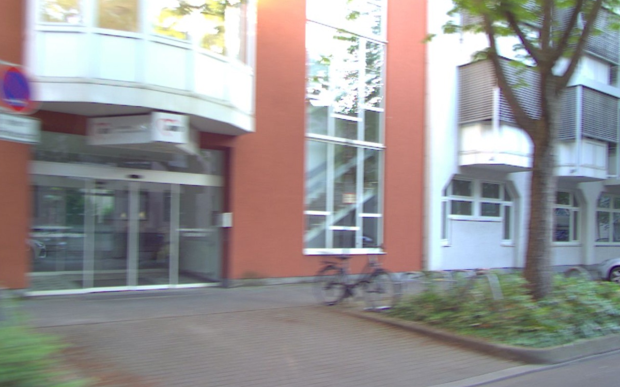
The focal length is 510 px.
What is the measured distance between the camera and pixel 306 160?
1507 cm

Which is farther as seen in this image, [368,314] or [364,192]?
[364,192]

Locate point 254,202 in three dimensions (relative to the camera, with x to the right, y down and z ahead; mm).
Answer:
(-1303, 191, 11795)

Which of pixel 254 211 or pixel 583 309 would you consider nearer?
pixel 583 309

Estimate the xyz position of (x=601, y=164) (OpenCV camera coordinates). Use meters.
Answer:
(11.84, -1.10, 21.78)

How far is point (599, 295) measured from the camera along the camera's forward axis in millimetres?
8644

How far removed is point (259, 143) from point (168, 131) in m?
3.19

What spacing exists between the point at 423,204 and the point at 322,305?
22.7ft

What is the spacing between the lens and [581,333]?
711 centimetres

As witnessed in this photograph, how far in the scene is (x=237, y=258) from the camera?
37.6 feet

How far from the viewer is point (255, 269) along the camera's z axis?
38.7 ft

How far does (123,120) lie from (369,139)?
7.12 metres

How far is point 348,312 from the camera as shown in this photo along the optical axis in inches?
330

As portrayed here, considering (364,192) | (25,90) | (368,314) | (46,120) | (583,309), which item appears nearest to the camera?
(25,90)

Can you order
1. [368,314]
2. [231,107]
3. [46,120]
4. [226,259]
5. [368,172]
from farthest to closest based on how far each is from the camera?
[368,172], [226,259], [231,107], [46,120], [368,314]

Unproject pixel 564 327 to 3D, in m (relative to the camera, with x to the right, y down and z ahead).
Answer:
(3.48, 1.77, 7.14)

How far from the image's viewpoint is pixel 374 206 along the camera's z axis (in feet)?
47.6

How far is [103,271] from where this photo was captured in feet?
41.0

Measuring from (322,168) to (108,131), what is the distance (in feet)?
24.2

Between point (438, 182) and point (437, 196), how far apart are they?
15.4 inches

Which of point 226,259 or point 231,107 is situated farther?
point 226,259

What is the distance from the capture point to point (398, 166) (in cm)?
1483

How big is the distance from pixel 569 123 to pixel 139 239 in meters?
15.6
